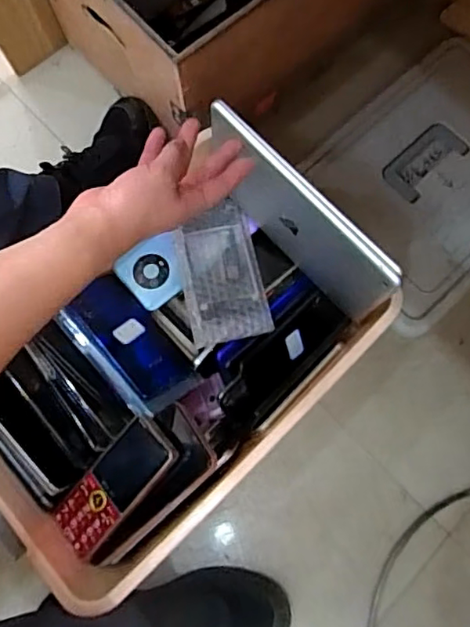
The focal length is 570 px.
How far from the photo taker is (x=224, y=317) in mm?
623

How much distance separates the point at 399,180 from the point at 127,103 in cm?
38.3

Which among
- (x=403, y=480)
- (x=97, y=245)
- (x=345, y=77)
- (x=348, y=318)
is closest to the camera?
(x=97, y=245)

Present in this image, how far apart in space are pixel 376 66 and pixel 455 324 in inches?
16.41

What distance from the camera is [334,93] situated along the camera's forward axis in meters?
0.84

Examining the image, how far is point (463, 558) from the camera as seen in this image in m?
0.68

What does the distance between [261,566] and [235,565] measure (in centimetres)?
3.0

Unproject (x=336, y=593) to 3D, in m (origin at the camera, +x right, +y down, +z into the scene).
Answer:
(0.116, 0.312, 0.681)

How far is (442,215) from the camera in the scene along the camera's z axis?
748 millimetres

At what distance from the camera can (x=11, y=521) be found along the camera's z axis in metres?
0.53

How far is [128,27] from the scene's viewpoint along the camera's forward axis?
593 millimetres

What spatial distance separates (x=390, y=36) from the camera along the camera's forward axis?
82.0 cm

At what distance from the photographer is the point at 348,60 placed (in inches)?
32.53

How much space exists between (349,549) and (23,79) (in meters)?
0.77

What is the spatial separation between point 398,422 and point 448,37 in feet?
1.87

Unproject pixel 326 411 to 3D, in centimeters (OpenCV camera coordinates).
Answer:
(11.3, 11.7, 71.6)

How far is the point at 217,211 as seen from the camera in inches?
25.71

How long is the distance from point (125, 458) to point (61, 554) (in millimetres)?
97

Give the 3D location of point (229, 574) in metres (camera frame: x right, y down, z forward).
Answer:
(-0.005, 0.288, 0.679)

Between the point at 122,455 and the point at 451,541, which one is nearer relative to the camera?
the point at 122,455

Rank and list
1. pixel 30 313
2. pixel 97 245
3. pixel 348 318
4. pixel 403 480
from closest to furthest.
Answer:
pixel 30 313 → pixel 97 245 → pixel 348 318 → pixel 403 480

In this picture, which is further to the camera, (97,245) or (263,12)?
(263,12)

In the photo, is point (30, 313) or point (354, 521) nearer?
point (30, 313)
